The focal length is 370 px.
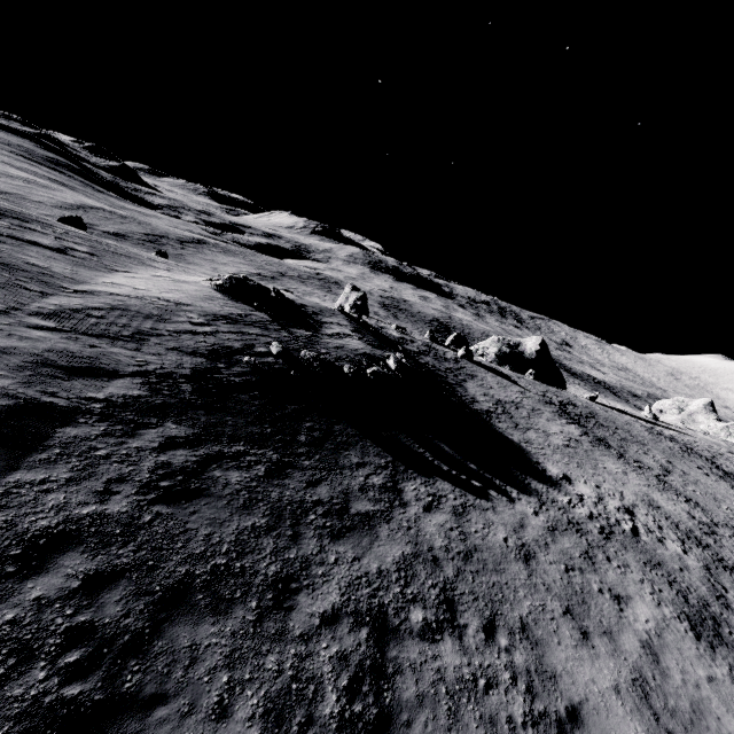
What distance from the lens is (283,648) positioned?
6430 millimetres

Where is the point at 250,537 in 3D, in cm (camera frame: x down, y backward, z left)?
(381, -822, 261)

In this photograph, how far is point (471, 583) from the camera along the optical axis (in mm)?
10008

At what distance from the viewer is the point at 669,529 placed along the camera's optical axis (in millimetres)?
18297

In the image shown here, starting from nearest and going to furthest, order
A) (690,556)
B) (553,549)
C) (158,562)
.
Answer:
1. (158,562)
2. (553,549)
3. (690,556)

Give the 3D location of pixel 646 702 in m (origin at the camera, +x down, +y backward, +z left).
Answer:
(7.77, -8.50, -6.47)

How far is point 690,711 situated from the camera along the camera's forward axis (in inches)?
343

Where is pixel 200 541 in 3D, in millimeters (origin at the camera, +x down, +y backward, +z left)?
(3563, -7477, 3399)

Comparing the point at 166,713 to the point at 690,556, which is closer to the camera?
the point at 166,713

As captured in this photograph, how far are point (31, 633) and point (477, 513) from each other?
1217cm

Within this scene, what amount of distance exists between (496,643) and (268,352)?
1364cm

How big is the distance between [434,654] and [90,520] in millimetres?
7261

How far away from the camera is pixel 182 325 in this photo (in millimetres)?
16391

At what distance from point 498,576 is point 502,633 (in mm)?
1944

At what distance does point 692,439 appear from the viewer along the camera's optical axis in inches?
1838

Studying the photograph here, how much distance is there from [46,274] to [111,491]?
1299 centimetres

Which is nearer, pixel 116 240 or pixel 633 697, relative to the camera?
pixel 633 697

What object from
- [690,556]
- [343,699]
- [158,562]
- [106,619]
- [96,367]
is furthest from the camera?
[690,556]

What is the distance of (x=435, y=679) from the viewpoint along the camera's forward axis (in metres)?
7.12

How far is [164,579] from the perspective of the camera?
646cm

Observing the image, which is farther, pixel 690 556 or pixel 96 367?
pixel 690 556

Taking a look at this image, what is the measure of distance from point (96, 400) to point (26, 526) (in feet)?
15.4

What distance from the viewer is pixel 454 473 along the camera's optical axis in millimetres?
15609
